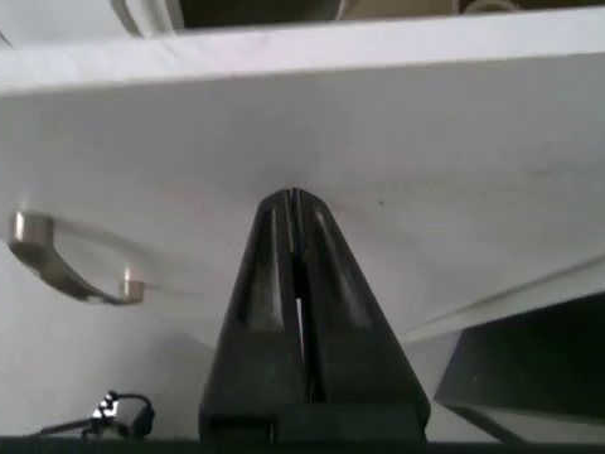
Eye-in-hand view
Out of the point at [550, 406] and the point at [450, 415], which one is the farther away? -> the point at [450, 415]
Out of the point at [546, 394] and the point at [455, 424], which one is the farther away? -> the point at [455, 424]
Out of the point at [463, 382] and the point at [590, 405], which one is the farther away? -> the point at [463, 382]
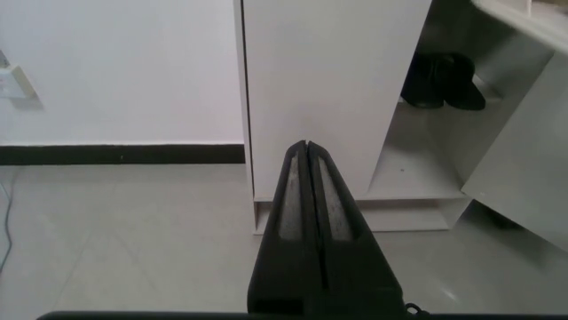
Out of the black slippers at [441, 78] and the floor at [132, 240], which one is the farther away? -> the floor
Out of the point at [473, 33] and the point at [12, 204], which one is the farther away? -> the point at [12, 204]
Out of the point at [277, 156] and the point at [76, 116], which one is the farther away? -> the point at [76, 116]
